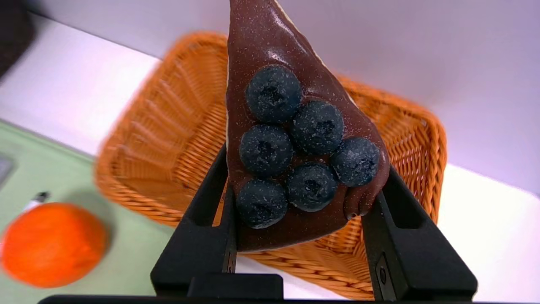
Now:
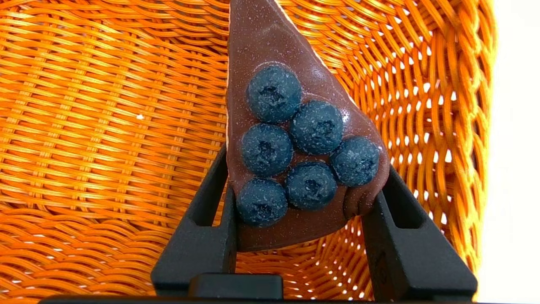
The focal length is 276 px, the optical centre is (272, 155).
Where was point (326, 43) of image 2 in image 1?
hidden
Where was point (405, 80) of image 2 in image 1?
[404, 170]
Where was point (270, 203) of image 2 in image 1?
moved
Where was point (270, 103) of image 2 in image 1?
moved
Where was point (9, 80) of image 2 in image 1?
[207, 139]
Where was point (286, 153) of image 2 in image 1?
moved
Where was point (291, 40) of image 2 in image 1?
moved
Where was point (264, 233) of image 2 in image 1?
on the gripper
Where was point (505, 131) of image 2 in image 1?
[472, 214]
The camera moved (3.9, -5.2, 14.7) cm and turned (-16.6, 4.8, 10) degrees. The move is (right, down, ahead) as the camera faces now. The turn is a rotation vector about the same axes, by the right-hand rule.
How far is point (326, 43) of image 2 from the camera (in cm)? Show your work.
Same point in image 1: hidden, so can't triangulate
Depth: about 17.4 cm
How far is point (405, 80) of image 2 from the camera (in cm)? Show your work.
Same point in image 1: (404, 170)
Lens distortion: small
Without the rotation = (404, 170) rotated by (16.6, -4.8, -10) degrees = (375, 68)
Shift in x = 375 - 405 = -30 px
Pixels from centre = 375 - 272 = 103 px
Depth = (focal length * move right - pixels from centre * move ahead) / shift = (276 * 3.9 - 103 * 14.7) / (-30) = (1076.4 - 1514.1) / (-30) = -437.7 / (-30) = 14.6 cm
